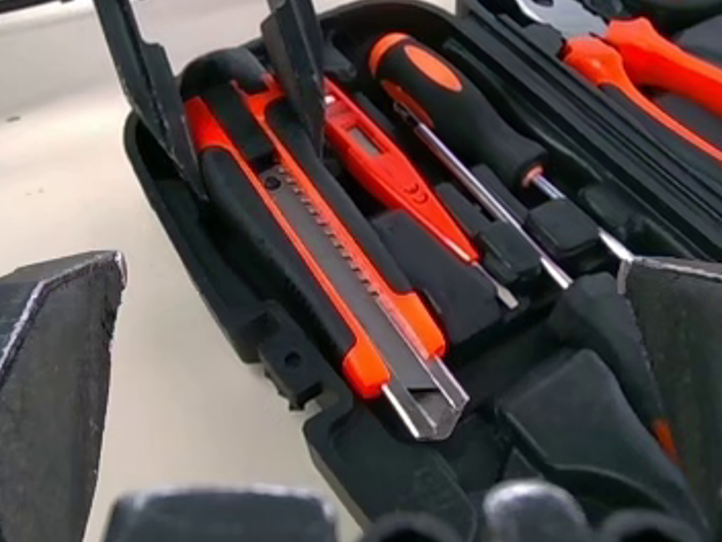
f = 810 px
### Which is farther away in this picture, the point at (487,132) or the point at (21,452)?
The point at (487,132)

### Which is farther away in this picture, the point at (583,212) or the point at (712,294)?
The point at (583,212)

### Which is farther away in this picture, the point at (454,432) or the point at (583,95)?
The point at (583,95)

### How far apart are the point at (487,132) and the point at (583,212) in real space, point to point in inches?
Roughly 1.8 in

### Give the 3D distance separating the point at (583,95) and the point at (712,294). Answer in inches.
Roughly 8.9 in

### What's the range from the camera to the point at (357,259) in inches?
Roughly 9.7 in

